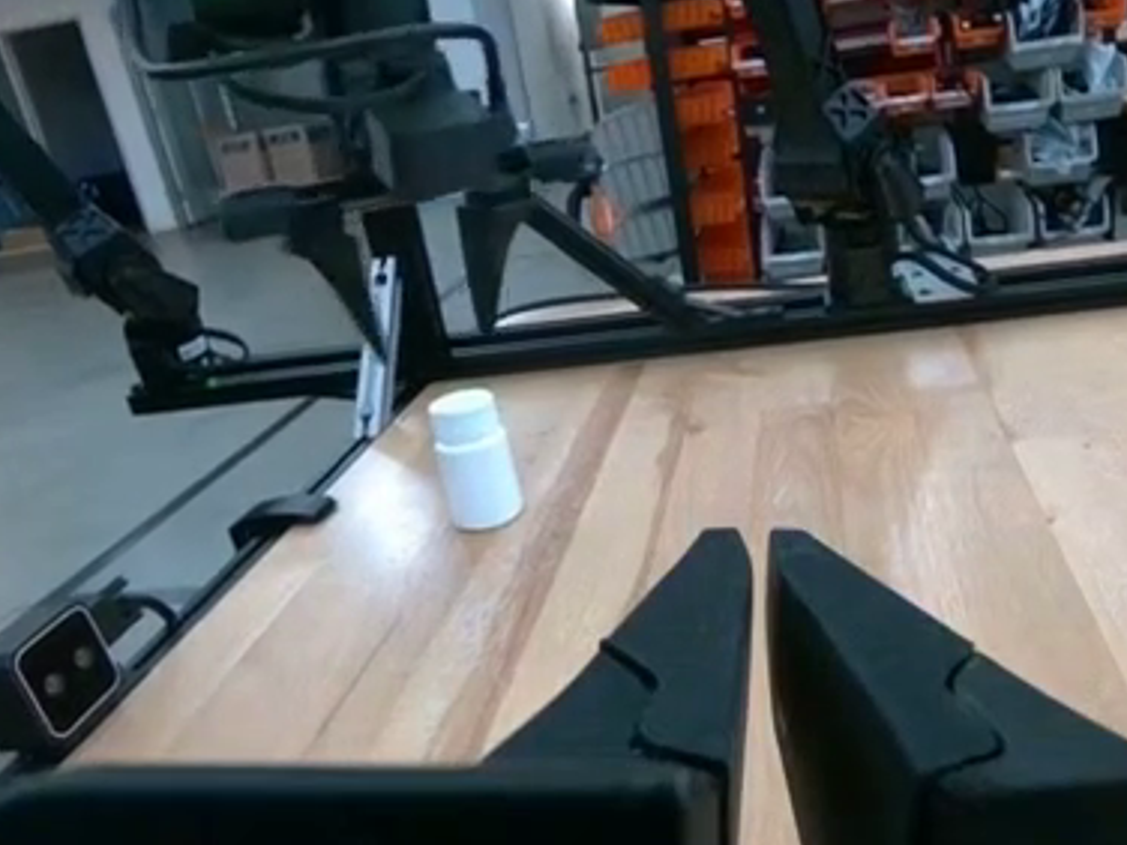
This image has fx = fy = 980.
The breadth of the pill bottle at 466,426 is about 0.041 m.
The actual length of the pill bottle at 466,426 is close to 0.078 m.
